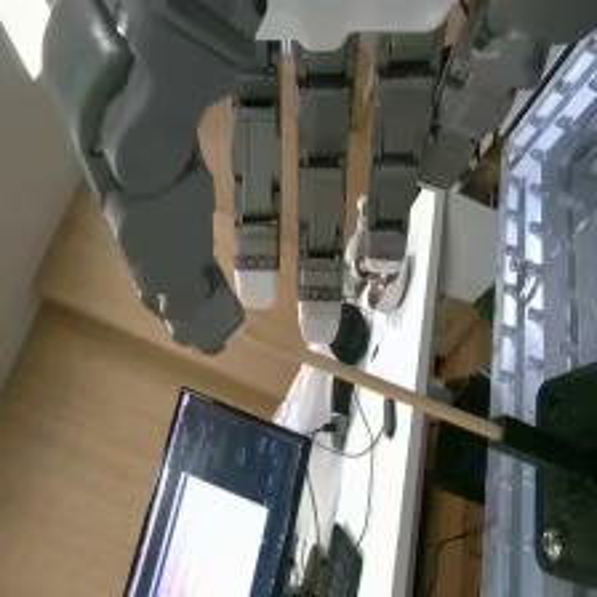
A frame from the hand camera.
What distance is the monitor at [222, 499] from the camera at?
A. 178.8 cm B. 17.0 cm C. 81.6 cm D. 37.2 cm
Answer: C.
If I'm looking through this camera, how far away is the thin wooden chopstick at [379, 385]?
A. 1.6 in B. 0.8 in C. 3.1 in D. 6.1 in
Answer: D.
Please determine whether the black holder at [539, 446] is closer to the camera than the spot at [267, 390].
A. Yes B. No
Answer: A.
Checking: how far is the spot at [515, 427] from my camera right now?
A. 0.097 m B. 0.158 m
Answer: B.
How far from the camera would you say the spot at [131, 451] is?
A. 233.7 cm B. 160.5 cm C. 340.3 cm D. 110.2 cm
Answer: A.
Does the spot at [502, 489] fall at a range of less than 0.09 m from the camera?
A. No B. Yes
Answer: A.
